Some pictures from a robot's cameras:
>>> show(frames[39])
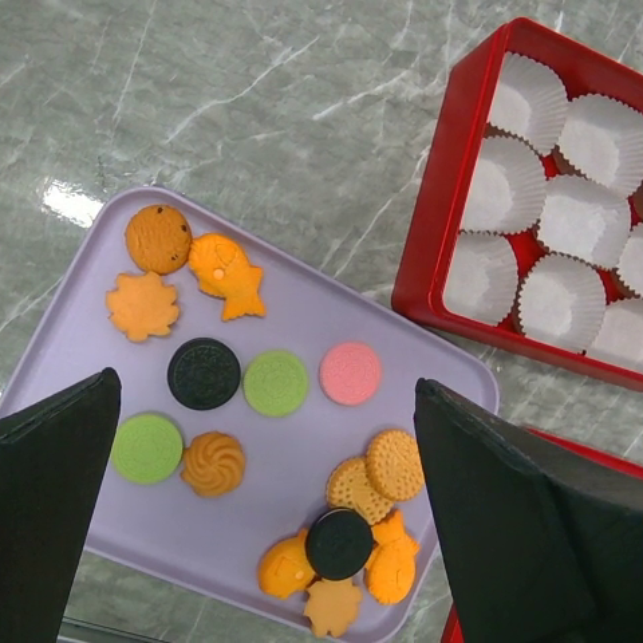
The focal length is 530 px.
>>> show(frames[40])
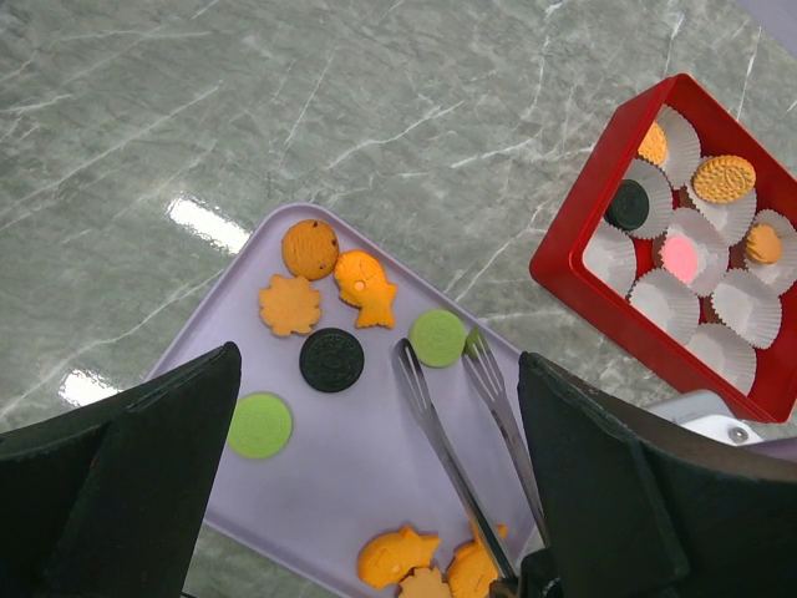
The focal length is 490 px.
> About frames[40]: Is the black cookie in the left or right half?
right
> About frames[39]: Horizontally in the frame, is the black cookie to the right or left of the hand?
left
